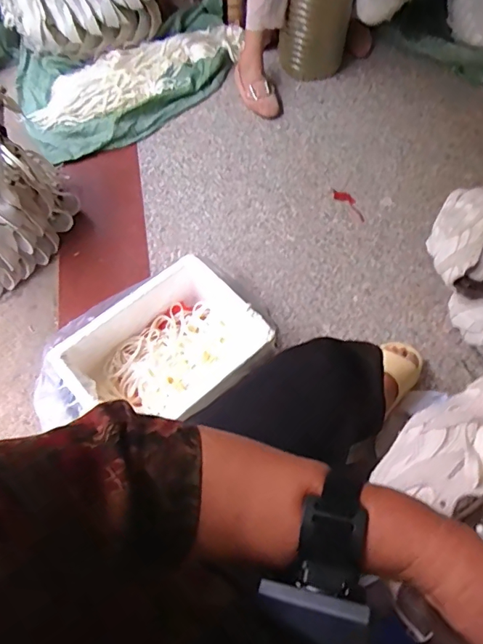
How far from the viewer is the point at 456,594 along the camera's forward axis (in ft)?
0.773

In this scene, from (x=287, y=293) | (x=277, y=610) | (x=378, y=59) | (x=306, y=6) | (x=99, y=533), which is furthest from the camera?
(x=378, y=59)

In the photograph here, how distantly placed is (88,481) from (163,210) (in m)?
1.023

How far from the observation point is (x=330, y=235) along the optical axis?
1.149 metres

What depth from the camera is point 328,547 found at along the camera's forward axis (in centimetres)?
26.6

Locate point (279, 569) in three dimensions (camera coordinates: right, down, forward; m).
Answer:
(0.023, 0.149, 0.278)

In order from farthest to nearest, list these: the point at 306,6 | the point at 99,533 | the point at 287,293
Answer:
1. the point at 306,6
2. the point at 287,293
3. the point at 99,533

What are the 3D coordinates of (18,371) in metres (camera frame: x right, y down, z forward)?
(-0.494, 0.110, 1.013)

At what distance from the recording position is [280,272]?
1.097 meters

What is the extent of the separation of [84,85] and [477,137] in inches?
44.73

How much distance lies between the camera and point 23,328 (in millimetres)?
1058

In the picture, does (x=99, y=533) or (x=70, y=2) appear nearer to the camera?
(x=99, y=533)

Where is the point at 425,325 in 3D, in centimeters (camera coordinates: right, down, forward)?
(41.2, 0.7, 103.0)

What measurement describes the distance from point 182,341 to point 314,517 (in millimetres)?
703

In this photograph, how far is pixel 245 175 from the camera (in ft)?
4.063

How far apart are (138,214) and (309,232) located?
0.448 metres

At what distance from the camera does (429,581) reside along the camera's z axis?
24.4 centimetres

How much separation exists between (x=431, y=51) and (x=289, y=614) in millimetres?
1619

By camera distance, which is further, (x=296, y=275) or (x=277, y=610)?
(x=296, y=275)

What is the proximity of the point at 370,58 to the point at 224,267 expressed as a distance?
87.7 cm

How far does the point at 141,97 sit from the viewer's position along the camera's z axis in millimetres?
1337

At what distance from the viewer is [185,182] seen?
4.042 ft

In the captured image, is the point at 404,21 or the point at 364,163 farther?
the point at 404,21
